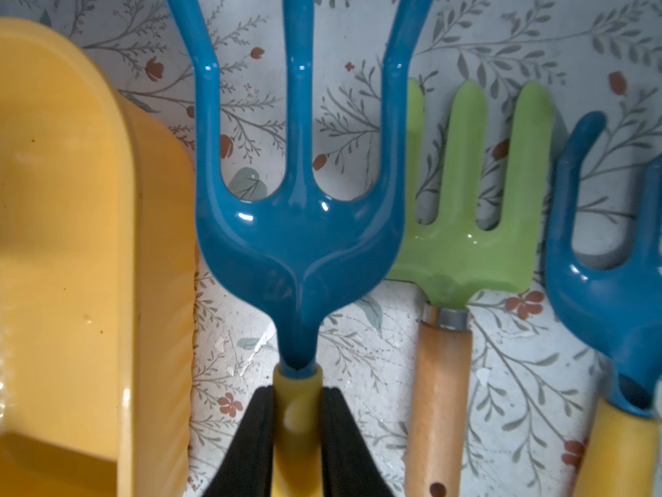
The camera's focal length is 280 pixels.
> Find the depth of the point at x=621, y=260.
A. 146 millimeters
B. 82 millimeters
A
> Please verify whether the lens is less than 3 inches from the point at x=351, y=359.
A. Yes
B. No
B
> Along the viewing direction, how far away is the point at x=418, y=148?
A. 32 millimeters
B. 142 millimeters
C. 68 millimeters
B
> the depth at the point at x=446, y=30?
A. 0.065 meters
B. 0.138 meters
B
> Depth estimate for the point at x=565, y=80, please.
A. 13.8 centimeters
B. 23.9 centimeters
A
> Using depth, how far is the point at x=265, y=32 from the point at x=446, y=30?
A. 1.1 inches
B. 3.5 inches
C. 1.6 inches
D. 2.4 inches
B
